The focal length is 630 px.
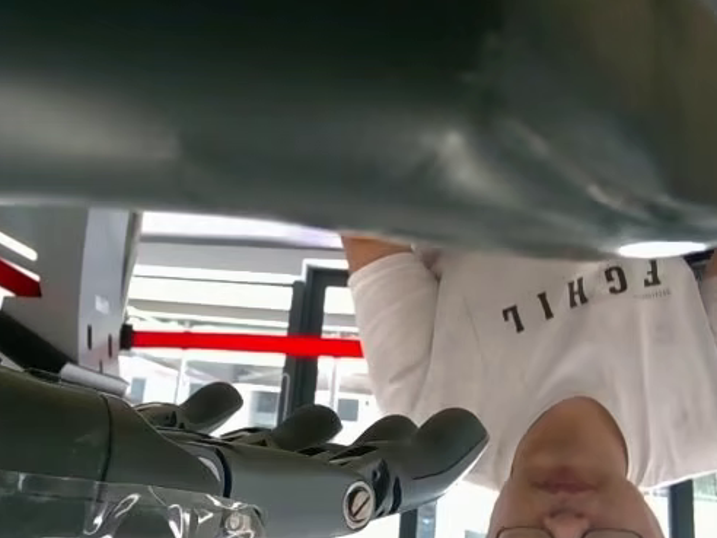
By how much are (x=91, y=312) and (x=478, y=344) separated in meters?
0.817

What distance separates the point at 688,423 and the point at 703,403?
0.031 m

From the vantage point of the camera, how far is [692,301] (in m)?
0.805

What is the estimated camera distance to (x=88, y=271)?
1222 millimetres

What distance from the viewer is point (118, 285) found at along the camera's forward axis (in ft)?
4.591

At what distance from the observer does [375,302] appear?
0.800 m

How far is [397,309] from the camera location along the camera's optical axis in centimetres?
79.3

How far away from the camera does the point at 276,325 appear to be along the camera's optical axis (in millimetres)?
4063

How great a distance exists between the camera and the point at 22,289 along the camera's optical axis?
117.5 cm

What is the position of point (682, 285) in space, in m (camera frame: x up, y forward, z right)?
(-0.020, 0.801, 0.394)

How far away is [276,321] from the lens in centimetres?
408.0

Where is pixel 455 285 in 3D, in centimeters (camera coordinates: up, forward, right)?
(-2.0, 80.2, 11.9)

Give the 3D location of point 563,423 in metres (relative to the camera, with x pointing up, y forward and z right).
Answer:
(-0.177, 0.736, 0.232)

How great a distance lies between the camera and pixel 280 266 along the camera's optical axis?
3793mm
